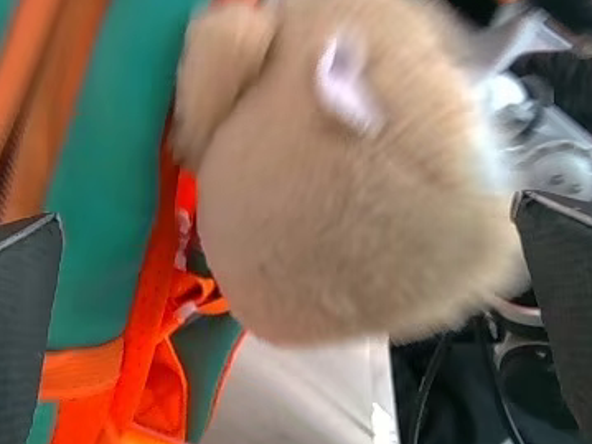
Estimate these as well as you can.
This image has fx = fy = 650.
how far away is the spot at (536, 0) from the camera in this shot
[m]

0.20 meters

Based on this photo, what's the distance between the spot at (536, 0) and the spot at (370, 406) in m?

0.32 meters

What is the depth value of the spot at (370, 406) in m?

0.46 meters

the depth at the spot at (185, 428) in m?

0.23 meters

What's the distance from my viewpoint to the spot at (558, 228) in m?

0.10 meters

